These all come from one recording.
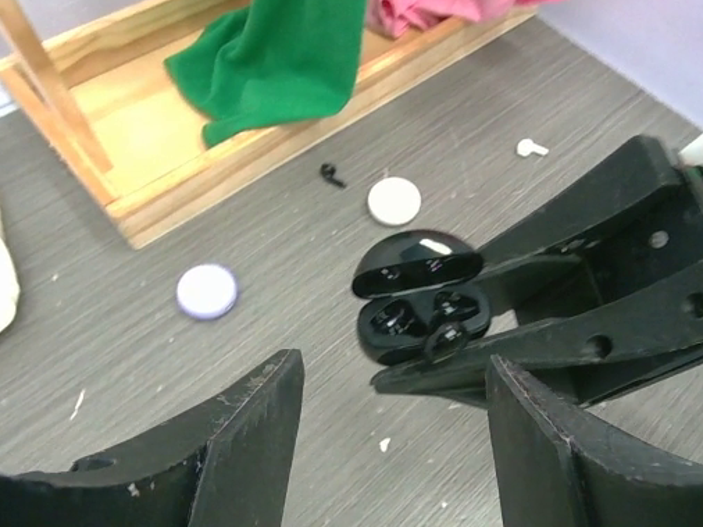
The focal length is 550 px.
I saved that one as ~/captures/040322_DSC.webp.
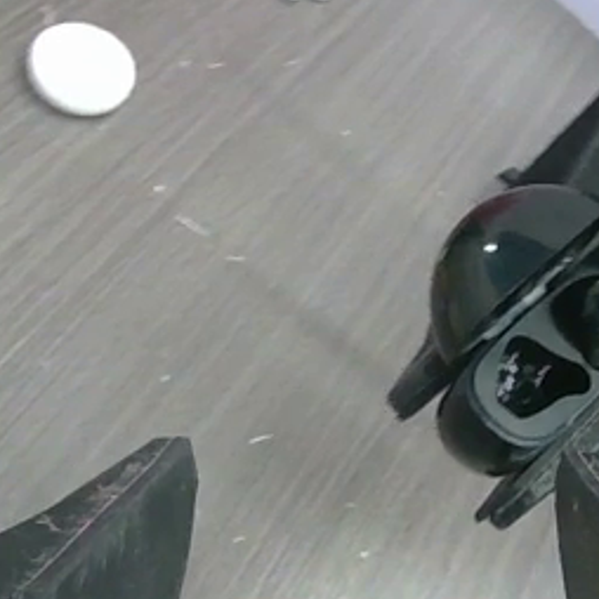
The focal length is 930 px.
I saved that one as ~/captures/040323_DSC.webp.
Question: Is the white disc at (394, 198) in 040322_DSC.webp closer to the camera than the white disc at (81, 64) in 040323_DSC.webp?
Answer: no

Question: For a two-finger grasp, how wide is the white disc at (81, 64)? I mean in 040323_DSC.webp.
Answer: 5.2 cm

